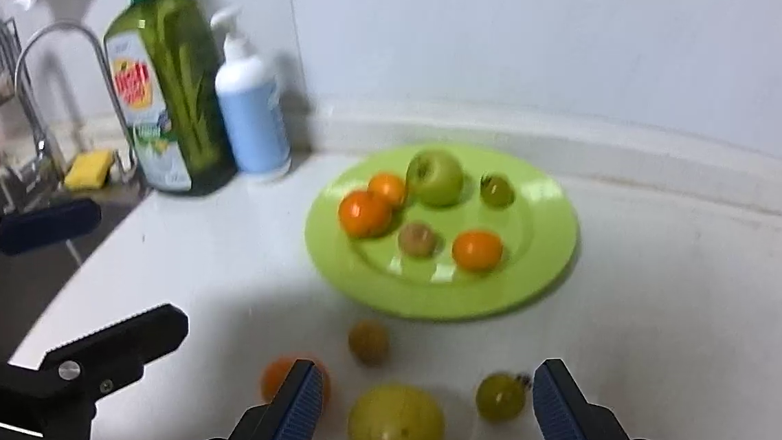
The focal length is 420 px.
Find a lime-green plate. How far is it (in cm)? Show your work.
Position in the image: (538, 227)
Edge pixels: (306, 232), (577, 232)
Size in the image = 577 - 306 = 271 px
Actual size ≈ 21.6 cm
Distance = focal length × actual size / size in the image = 420 × 21.6 / 271 = 33.5 cm
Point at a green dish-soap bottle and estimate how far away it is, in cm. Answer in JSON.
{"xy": [160, 44], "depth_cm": 29.9}
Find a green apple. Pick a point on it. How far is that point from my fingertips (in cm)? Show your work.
Where the fingertips would meet: pixel (431, 369), depth ≈ 12.9 cm
Green apple: pixel (435, 174), depth ≈ 34.4 cm
Forward = object depth - fingertip depth = 34.4 - 12.9 = 21.5 cm
Right of the fingertips ≈ 0.5 cm
Down from the fingertips ≈ -10.0 cm
Distance = √(forward² + right² + down²) = √(21.5² + 0.5² + (-10.0)²) = 23.7 cm
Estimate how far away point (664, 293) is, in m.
0.294
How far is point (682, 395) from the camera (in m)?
0.228
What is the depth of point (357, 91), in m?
0.427
